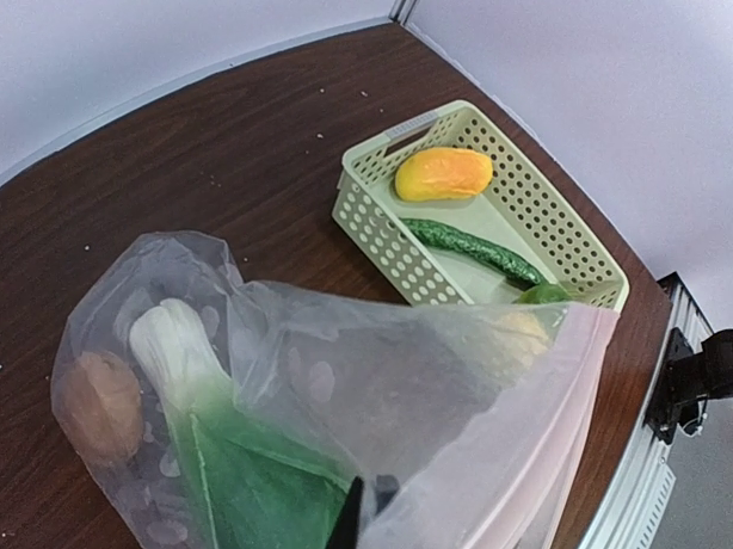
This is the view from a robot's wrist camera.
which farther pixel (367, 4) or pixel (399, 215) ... pixel (367, 4)
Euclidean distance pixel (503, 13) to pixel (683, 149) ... 36cm
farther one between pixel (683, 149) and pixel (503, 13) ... pixel (503, 13)
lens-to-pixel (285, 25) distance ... 50cm
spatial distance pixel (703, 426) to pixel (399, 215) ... 61cm
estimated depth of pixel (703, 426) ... 47cm
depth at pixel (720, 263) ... 51cm
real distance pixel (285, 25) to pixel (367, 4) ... 17cm
